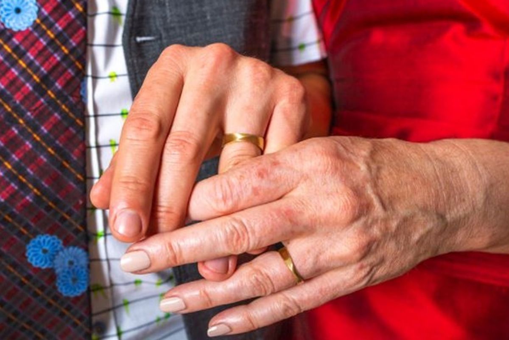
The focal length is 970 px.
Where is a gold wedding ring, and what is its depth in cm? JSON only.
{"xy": [244, 138], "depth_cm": 50.3}
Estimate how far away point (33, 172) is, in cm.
56.9
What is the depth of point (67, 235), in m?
0.59
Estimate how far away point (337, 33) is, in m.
0.65
